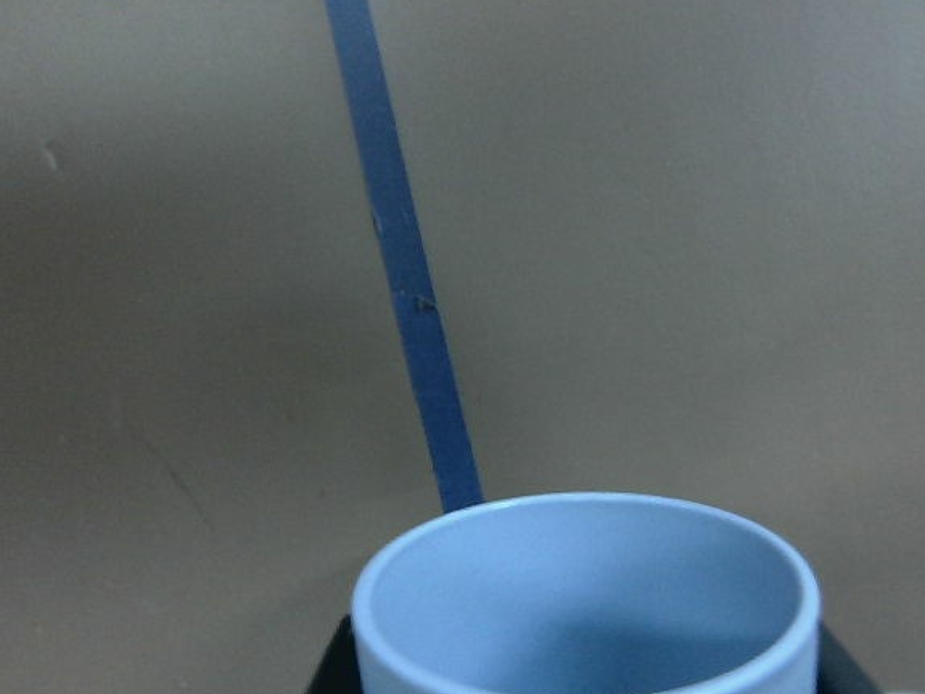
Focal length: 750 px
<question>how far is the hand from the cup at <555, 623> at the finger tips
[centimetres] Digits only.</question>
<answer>0.5</answer>
